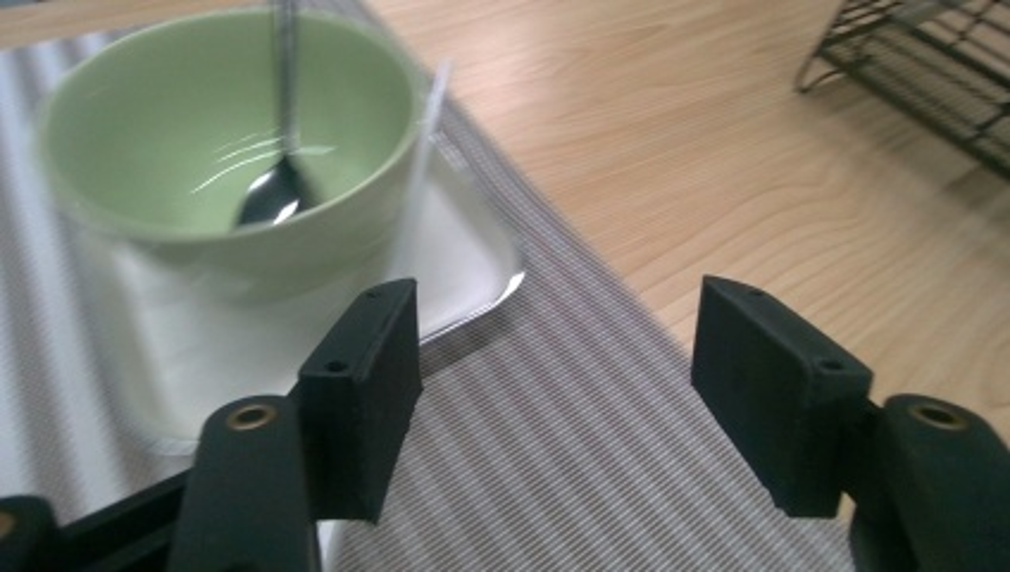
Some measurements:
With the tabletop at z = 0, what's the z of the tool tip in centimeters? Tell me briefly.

The drop is 9.0 cm.

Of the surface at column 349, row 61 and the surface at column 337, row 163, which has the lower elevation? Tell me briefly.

The surface at column 337, row 163 is lower.

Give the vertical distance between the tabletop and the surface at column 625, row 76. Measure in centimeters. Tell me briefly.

It's 0.0 cm up.

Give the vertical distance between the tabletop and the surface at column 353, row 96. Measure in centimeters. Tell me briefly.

Its height is 4.2 cm.

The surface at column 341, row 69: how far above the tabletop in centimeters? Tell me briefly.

Its height is 5.2 cm.

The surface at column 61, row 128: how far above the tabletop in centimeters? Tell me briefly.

It's 6.6 cm up.

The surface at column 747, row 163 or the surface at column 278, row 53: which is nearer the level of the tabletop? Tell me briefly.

It's the surface at column 747, row 163.

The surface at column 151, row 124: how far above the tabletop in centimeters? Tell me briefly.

It's 4.7 cm up.

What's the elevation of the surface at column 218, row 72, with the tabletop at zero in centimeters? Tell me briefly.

It's 5.2 cm up.

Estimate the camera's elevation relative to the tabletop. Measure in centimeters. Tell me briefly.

The camera is at 18.5 cm.

